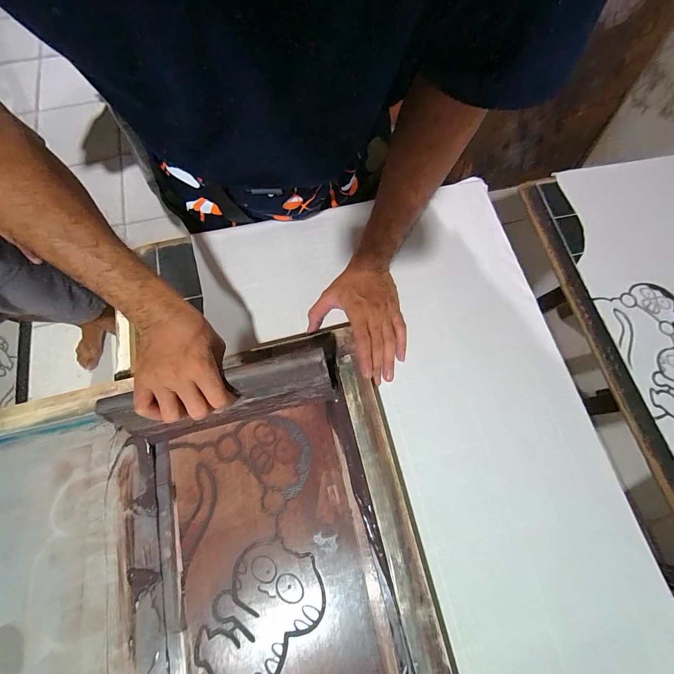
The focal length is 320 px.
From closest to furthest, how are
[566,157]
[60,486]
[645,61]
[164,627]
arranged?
[164,627] < [60,486] < [645,61] < [566,157]

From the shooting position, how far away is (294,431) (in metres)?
0.427

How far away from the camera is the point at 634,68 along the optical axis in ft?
3.809

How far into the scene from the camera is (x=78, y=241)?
297 mm

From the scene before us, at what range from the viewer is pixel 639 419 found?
0.599m

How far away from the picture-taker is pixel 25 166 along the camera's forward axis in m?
0.270

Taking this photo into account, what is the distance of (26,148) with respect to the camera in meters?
0.273

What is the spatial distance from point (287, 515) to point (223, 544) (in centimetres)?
8.2

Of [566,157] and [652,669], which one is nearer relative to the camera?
[652,669]

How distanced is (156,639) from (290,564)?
0.534 feet

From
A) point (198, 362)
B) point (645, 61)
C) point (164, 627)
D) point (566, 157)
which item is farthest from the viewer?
point (566, 157)

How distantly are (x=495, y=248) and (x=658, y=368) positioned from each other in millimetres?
465

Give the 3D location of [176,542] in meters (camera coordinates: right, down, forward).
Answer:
(-0.194, 0.249, 0.389)

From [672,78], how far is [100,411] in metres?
1.933

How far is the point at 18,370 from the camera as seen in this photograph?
1172 millimetres

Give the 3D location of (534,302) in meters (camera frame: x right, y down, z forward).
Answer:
(0.293, -0.051, 0.478)

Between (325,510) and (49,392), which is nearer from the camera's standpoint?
(325,510)

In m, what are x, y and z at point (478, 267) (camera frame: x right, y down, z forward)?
(0.222, -0.109, 0.504)

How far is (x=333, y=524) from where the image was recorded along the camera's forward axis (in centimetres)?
39.1

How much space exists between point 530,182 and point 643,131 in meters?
0.956

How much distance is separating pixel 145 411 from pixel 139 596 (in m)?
0.230

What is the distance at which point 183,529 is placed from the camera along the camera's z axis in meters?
0.395

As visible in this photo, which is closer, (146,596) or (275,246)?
(146,596)
